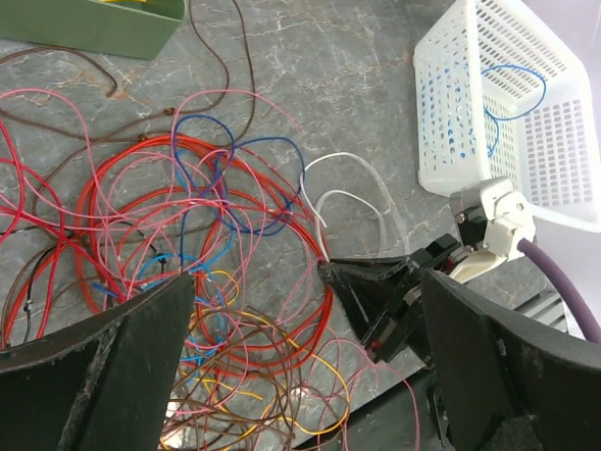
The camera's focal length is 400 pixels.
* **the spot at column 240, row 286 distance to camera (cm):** 31.8
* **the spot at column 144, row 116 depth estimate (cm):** 29.3
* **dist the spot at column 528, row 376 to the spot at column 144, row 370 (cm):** 9.2
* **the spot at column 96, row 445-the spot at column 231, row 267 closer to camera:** spot at column 96, row 445
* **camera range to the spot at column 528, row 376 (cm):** 7.5
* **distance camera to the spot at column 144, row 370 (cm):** 10.7
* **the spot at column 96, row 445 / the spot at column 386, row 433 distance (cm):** 36.8
